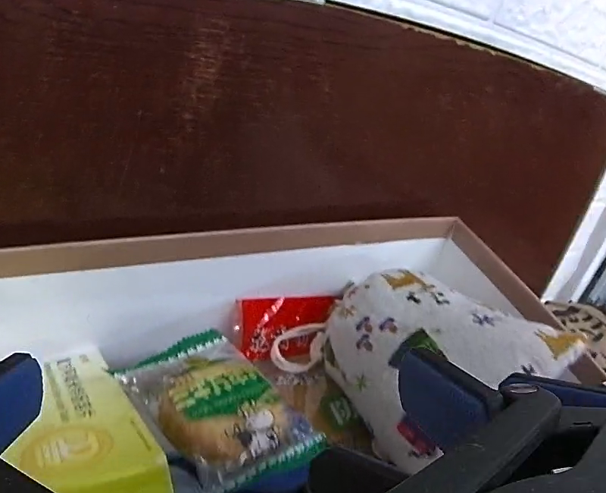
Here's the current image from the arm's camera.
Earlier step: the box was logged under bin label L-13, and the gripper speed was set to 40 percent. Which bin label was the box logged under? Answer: The box was logged under bin label L-13.
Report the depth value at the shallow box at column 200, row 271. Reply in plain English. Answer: The shallow box at column 200, row 271 lies at roughly 276 mm from the camera.
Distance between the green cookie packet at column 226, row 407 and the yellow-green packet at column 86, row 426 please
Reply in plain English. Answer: Taking depth into account, the green cookie packet at column 226, row 407 and the yellow-green packet at column 86, row 426 are 55 mm apart.
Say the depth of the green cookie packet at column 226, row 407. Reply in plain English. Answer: In this image, the depth of the green cookie packet at column 226, row 407 is roughly 214 mm.
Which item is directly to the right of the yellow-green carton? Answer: The wrapped cookie
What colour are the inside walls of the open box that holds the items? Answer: White
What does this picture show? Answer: A gripper is over an open box holding a yellow-green carton, a wrapped cookie, a red packet and a white patterned cloth pouch, with a dark brown wooden panel behind.
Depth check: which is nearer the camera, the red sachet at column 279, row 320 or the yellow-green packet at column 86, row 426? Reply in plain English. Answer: Looking at the red sachet at column 279, row 320 and the yellow-green packet at column 86, row 426, what sits nearer the lens is the yellow-green packet.
